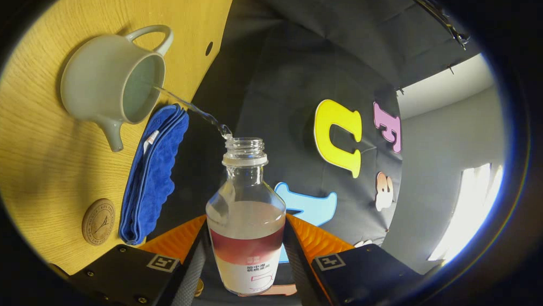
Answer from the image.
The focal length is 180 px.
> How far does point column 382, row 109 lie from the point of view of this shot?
The depth of point column 382, row 109 is 88.7 centimetres.
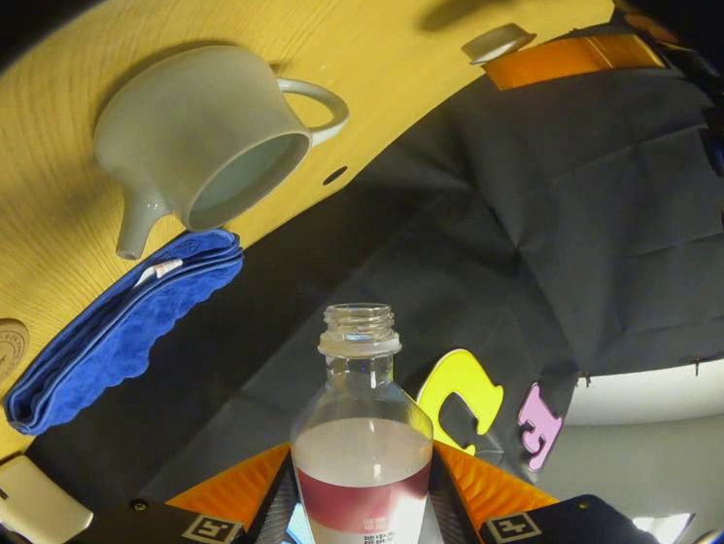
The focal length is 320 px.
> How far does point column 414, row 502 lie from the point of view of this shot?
The depth of point column 414, row 502 is 8.9 centimetres.
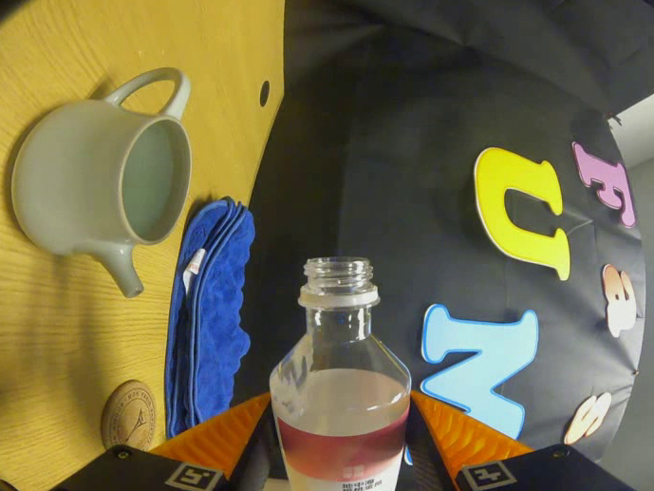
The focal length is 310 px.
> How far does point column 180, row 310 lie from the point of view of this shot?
The depth of point column 180, row 310 is 28.6 centimetres.
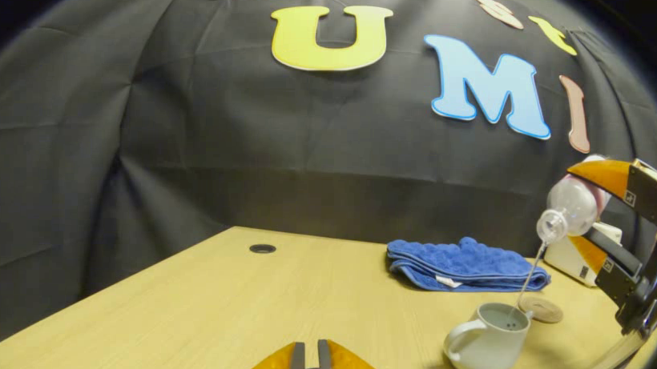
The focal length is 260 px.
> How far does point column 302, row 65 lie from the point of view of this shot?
The depth of point column 302, row 65 is 61.3 centimetres.
